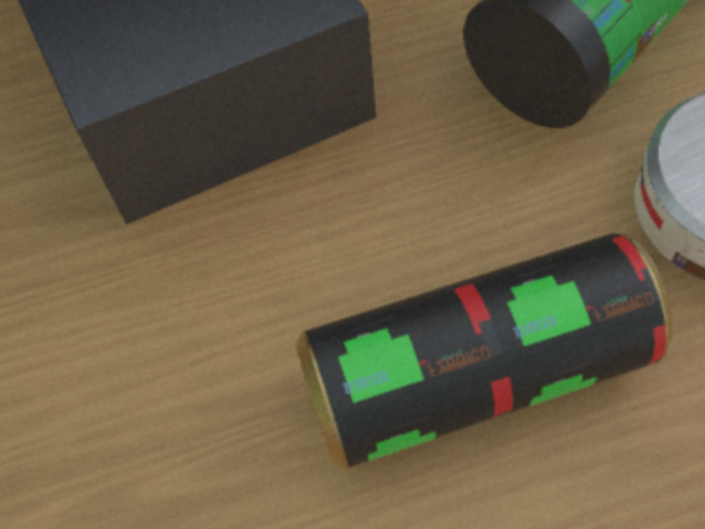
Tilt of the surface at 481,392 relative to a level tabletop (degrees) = 58
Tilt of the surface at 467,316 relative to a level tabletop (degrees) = 5
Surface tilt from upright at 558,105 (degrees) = 0
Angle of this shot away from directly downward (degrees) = 30
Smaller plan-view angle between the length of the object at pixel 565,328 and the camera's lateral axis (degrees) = 18
